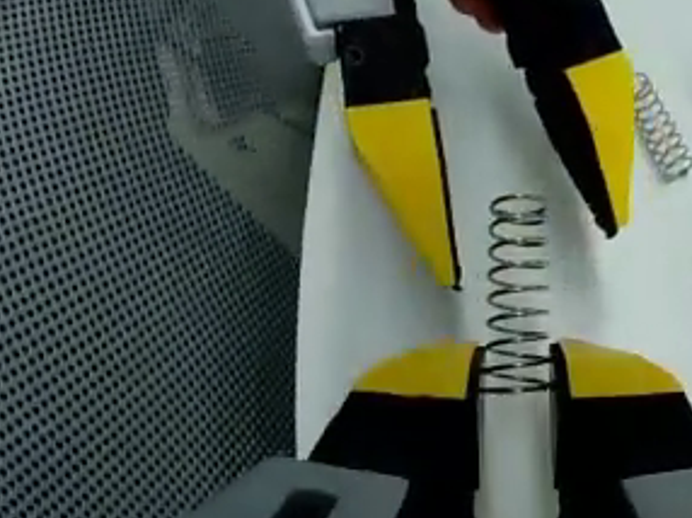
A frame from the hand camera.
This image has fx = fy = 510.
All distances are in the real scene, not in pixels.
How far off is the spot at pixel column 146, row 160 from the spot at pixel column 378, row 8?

12.3 cm

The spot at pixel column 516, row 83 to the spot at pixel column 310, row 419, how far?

17.4 cm

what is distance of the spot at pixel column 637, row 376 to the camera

8.6 cm

